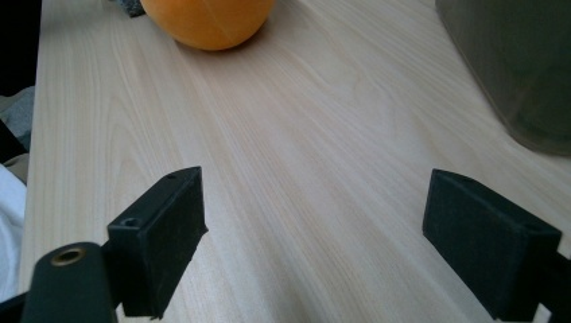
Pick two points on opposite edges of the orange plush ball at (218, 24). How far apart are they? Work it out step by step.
Physical span ≈ 8.7 cm
Edge pixels: (158, 24), (261, 24)
Apparent span = 261 - 158 = 103 px
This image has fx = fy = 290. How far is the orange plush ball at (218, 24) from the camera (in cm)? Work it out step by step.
Distance from the camera = focal length · physical span / apparent span = 290 · 8.7 / 103 = 24.5 cm
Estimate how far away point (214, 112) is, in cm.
22.5
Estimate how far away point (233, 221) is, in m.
0.167
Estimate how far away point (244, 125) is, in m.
0.212
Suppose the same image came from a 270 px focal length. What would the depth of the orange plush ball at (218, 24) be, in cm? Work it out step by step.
Distance from the camera = focal length · physical span / apparent span = 270 · 8.7 / 103 = 22.8 cm
